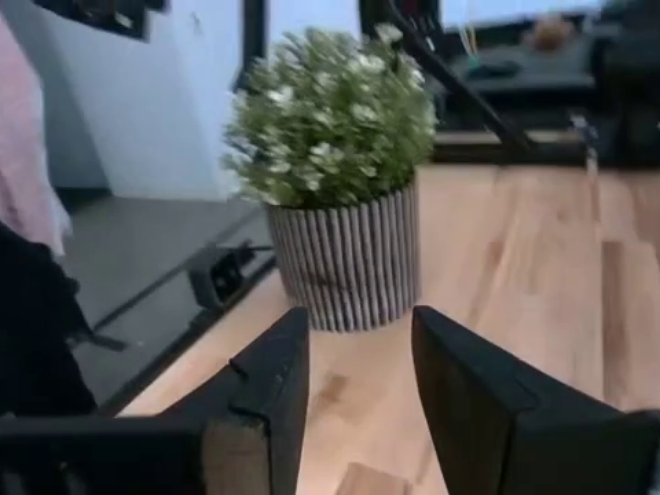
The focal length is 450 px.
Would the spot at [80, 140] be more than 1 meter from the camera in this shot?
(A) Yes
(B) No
A

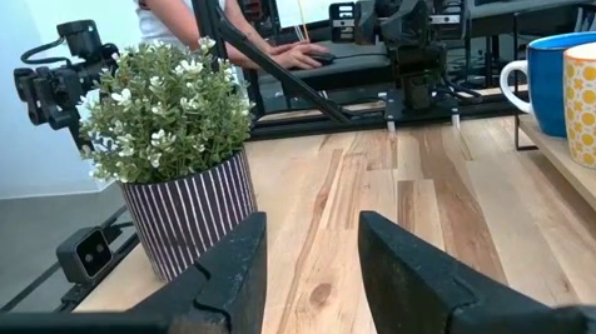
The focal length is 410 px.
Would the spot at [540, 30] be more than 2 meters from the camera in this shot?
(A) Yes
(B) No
B

